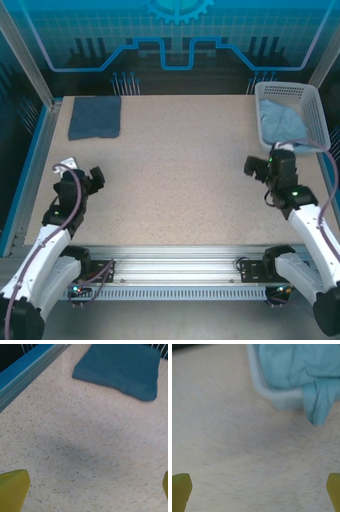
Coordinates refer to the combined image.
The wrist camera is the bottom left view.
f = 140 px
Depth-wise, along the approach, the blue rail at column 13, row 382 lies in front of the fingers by 271 millimetres.
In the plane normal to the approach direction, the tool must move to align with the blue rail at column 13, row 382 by 202 millimetres left and 21 millimetres up.
